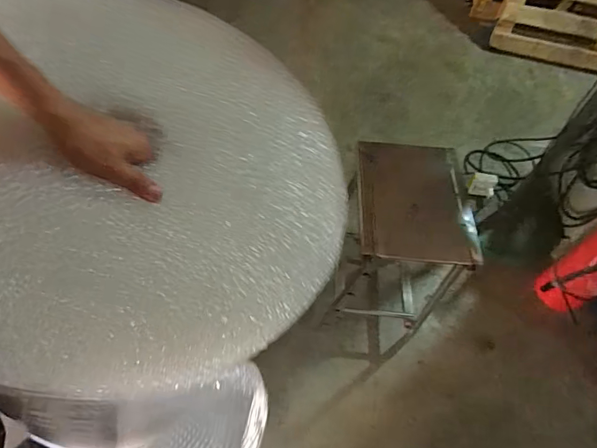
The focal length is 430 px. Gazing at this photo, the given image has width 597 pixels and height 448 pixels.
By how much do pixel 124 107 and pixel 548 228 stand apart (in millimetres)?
1739

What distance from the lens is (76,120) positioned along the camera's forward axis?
1.386 feet

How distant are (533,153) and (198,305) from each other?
200.3cm

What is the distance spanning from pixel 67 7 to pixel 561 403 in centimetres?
164.7

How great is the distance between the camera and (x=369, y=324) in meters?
1.51

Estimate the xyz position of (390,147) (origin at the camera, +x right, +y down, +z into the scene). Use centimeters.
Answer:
(25.4, -21.4, 120.6)

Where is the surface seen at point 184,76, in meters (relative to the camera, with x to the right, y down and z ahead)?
(-0.159, -0.204, 0.575)

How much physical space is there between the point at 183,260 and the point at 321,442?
1.12m

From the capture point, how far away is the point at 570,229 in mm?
1694

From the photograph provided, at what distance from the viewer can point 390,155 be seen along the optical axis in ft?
3.92

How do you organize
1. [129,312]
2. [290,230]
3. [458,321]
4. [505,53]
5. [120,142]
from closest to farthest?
[129,312], [120,142], [290,230], [458,321], [505,53]

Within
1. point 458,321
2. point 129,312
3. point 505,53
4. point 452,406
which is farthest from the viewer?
point 505,53

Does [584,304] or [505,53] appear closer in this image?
[584,304]

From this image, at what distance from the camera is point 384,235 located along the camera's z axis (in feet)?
3.96

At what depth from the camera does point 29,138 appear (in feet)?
1.40

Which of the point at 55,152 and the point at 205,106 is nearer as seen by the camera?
the point at 55,152

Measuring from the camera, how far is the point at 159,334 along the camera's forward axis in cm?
39.1

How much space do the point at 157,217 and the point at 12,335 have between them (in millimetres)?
169

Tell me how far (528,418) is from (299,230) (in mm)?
1266

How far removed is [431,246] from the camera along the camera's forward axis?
3.804ft

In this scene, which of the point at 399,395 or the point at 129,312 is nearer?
the point at 129,312

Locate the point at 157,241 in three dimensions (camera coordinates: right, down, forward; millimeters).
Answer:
(-147, 18, 434)

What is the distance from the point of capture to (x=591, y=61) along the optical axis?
7.549 feet
